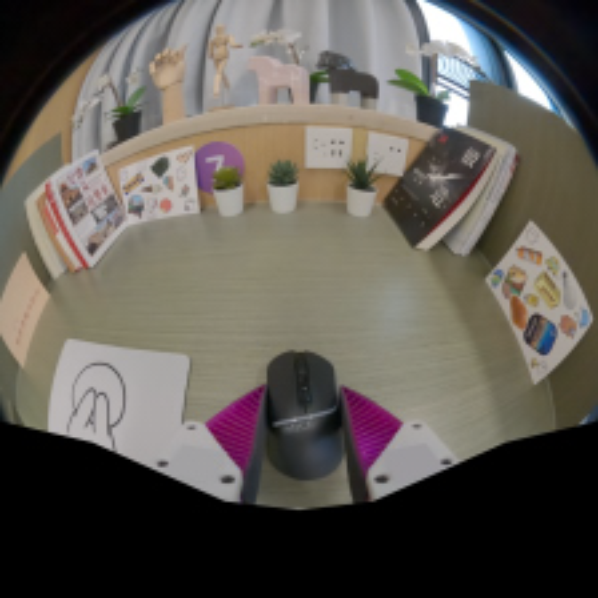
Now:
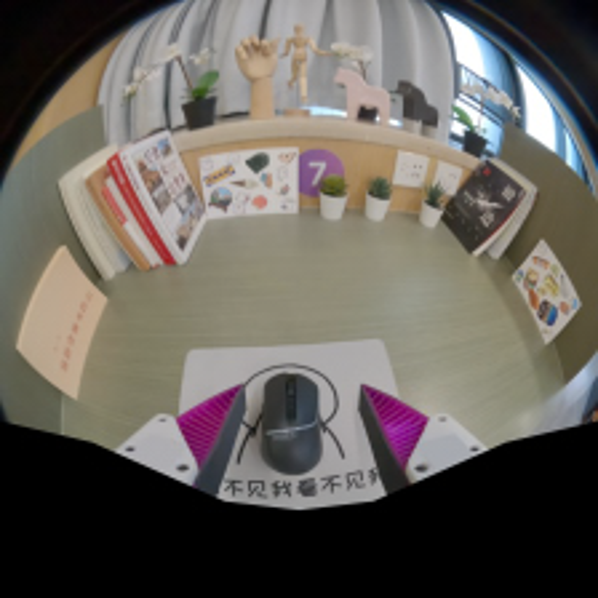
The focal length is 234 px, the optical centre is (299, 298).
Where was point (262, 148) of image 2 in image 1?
[164, 152]
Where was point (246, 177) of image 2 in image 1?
[152, 182]
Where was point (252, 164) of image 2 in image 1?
[156, 169]
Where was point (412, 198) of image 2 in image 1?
[339, 184]
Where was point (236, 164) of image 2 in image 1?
[144, 171]
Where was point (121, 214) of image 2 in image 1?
[54, 227]
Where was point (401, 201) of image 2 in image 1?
[325, 189]
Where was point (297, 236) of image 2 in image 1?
[181, 236]
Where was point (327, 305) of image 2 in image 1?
[160, 309]
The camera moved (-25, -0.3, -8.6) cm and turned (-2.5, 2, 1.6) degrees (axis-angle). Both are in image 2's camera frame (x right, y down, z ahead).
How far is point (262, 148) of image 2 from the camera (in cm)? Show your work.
Same point in image 1: (164, 152)
Lens distortion: too large to triangulate
Depth ≈ 44.3 cm
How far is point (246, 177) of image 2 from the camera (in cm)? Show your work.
Same point in image 1: (152, 182)
Lens distortion: too large to triangulate
Depth ≈ 48.5 cm
